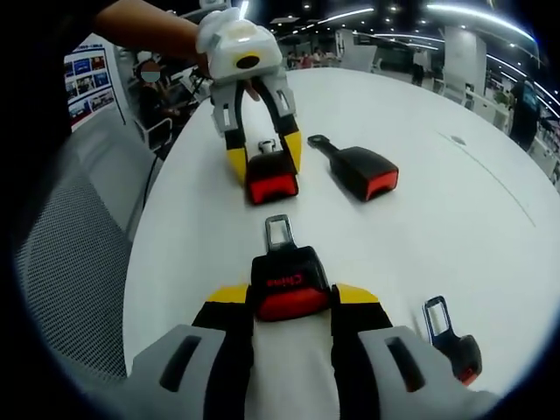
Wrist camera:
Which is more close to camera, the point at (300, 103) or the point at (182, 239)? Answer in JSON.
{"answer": "point at (182, 239)"}
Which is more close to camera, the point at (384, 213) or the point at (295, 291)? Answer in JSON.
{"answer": "point at (295, 291)"}
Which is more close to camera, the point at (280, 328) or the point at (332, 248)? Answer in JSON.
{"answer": "point at (280, 328)"}
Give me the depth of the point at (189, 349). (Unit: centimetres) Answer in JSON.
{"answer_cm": 4.7}
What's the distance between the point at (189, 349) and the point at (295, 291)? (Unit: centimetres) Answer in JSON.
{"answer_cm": 7.1}
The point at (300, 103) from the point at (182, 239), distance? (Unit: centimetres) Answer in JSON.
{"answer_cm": 47.0}
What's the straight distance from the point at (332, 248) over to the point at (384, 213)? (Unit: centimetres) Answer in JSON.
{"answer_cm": 6.6}
